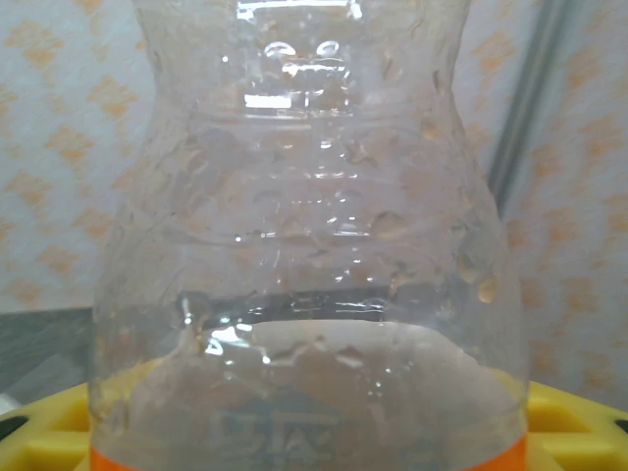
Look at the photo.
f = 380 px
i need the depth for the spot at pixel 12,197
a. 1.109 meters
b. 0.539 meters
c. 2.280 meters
b.
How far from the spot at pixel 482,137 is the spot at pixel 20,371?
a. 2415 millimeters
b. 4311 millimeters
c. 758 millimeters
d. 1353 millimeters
c.
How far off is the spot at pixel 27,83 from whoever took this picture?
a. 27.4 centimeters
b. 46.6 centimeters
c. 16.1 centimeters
b.
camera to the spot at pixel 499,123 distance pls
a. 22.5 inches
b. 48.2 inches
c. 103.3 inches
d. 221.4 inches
a.
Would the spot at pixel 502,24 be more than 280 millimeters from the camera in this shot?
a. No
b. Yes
b.
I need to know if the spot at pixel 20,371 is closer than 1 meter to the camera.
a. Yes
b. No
a.
